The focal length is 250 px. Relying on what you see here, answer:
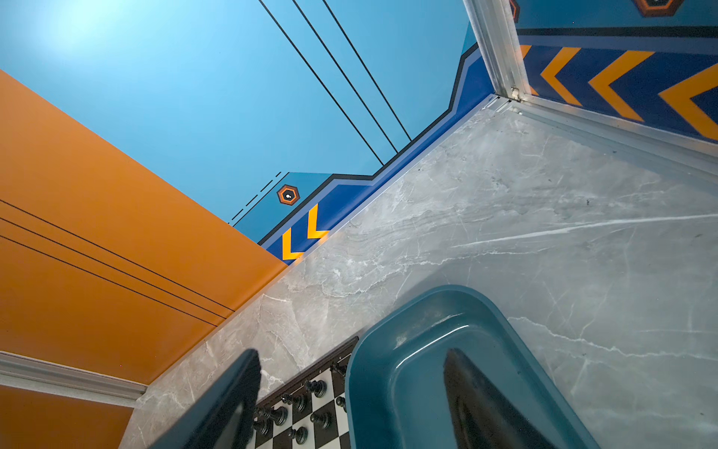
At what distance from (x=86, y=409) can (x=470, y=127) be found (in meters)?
1.104

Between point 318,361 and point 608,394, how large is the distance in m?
0.315

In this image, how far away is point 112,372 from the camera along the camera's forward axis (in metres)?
0.697

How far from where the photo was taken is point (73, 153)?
0.409m

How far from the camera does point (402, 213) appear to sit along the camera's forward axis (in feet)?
1.442

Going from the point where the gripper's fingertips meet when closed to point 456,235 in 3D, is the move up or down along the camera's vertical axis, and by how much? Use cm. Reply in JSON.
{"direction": "up", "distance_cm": 2.6}

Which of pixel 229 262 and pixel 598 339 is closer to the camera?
pixel 598 339

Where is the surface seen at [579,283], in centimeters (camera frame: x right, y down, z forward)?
(21.5, 5.8, 23.6)

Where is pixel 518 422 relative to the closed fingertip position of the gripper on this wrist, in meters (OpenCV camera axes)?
(0.041, -0.004, -0.034)

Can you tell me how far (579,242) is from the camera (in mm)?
253

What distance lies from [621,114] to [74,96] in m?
0.775

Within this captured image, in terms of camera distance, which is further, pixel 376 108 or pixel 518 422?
pixel 376 108

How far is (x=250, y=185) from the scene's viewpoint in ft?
1.639

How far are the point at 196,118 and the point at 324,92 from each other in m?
0.219

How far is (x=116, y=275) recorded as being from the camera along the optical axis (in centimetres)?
54.2

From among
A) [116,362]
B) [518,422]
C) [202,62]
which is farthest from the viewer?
[116,362]

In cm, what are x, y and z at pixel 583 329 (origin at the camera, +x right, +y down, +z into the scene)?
(20.1, 9.0, 21.7)

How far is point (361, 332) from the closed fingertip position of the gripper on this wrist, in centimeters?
28.4

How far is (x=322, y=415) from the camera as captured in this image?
0.975 feet

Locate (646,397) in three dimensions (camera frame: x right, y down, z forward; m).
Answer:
(0.209, 0.119, 0.178)

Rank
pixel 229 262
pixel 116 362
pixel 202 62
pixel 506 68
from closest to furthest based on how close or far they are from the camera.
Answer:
pixel 202 62, pixel 506 68, pixel 229 262, pixel 116 362

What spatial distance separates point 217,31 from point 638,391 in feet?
1.894

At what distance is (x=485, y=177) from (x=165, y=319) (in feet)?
2.546

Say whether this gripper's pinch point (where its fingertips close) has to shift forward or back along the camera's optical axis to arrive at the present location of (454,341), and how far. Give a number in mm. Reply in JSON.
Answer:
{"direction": "forward", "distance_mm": 176}

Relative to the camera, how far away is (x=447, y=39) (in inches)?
17.20

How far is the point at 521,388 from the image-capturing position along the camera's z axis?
218 mm

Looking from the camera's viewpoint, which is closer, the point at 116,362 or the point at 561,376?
the point at 561,376
